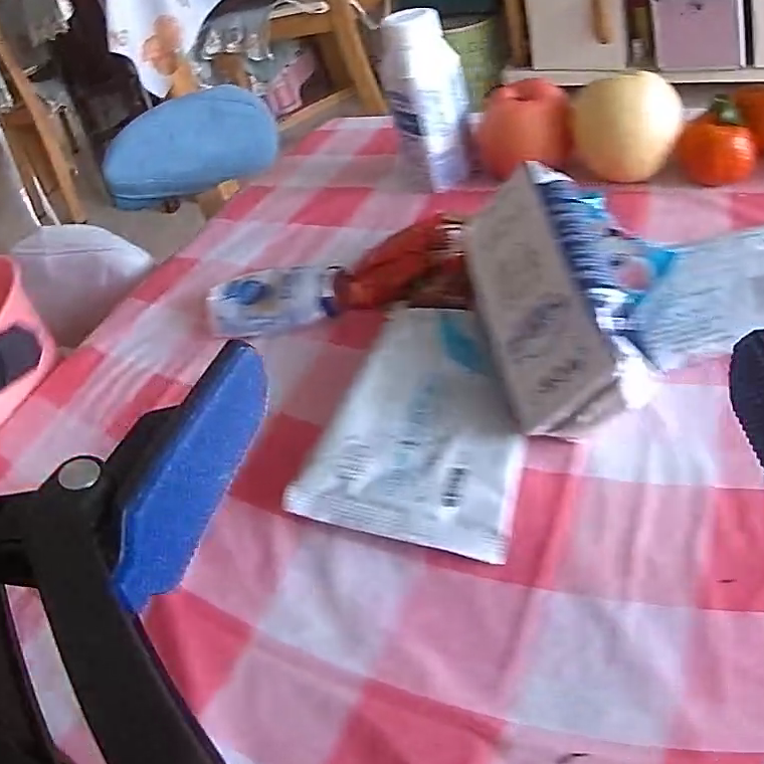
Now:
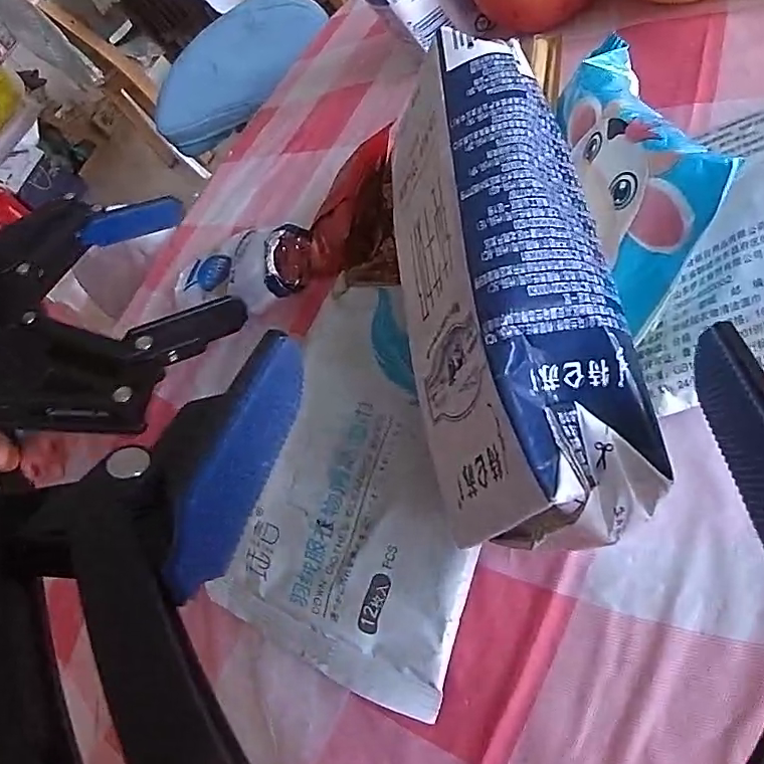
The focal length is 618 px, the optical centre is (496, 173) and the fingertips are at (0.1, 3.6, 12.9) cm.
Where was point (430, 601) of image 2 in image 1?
[496, 482]
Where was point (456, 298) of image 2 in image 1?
[547, 289]
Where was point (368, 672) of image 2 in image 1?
[449, 534]
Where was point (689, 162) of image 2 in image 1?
[654, 250]
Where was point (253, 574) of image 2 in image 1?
[345, 480]
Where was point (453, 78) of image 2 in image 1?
[538, 188]
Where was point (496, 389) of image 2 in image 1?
[590, 324]
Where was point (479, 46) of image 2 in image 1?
[555, 174]
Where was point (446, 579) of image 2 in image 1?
[507, 469]
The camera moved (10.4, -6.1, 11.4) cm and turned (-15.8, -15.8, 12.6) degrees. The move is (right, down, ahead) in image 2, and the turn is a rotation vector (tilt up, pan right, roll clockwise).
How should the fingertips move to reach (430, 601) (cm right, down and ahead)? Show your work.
Match in image 1: (496, 482)
Lens distortion: too large to triangulate
Estimated depth ≈ 13.2 cm
Right of the camera ≈ -1.7 cm
Down from the camera ≈ 11.2 cm
Offset = (right, down, depth) - fingertips = (-1.7, 11.2, 13.2) - (0.1, 3.6, 12.9) = (-1.8, 7.6, 0.3) cm
Between the fingers? no
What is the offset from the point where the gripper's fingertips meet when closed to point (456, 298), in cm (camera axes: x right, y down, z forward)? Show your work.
Match in image 1: (547, 289)
Lens distortion: small
With the camera's turn undone = (547, 289) rotated by (15.8, 15.8, -12.6) degrees = (732, 85)
Parallax in x = 732 - 456 = 276 px
Pixels from centre = 732 - 496 = 236 px
Depth = (focal length · move right - pixels from centre · move ahead) / parallax = (618 · 10.4 - 236 · 11.4) / 276 = (6427.2 - 2690.4) / 276 = 3736.8 / 276 = 13.5 cm
Right of the camera = (x - centre x) · depth / focal length = (456 - 496) · 13.5 / 618 = -0.9 cm
Down from the camera = (y - centre y) · depth / focal length = (298 - 173) · 13.5 / 618 = 2.7 cm
Offset = (right, down, depth) - fingertips = (-0.9, 2.7, 13.5) - (0.1, 3.6, 12.9) = (-1.0, -0.9, 0.6) cm
Between the fingers? maybe
